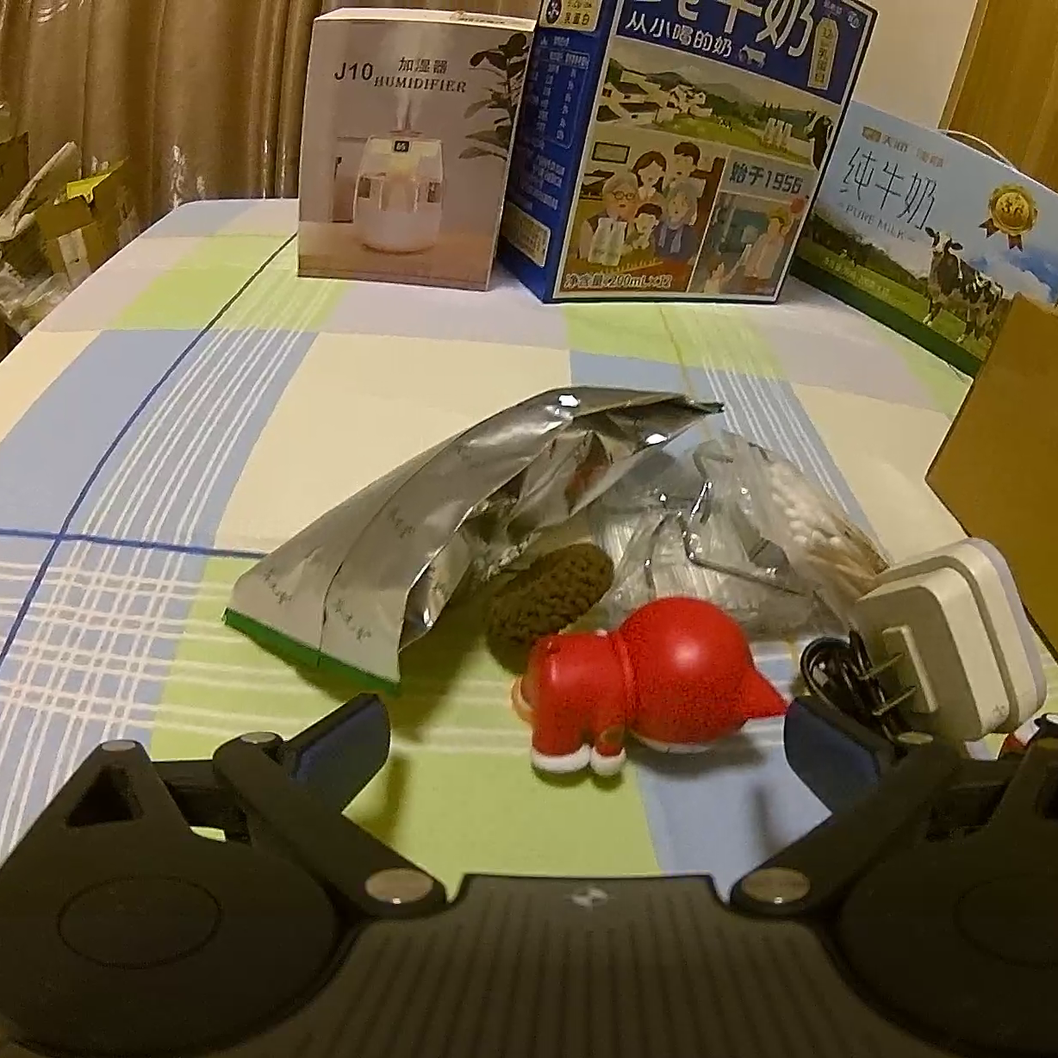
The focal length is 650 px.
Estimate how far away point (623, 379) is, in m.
0.353
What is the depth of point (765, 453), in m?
0.249
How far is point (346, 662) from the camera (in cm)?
16.5
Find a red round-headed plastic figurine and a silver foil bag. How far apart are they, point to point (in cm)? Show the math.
Red round-headed plastic figurine: pixel (675, 678), depth ≈ 16.8 cm
Silver foil bag: pixel (358, 585), depth ≈ 17.3 cm
Gap in the image plane ≈ 9.1 cm
Depth gap = 17.3 − 16.8 = 0.5 cm
Distance = √(gap in the image plane² + depth gap²) = √(9.1² + 0.5²) = 9.1 cm
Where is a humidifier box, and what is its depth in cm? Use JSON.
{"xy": [412, 99], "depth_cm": 30.6}
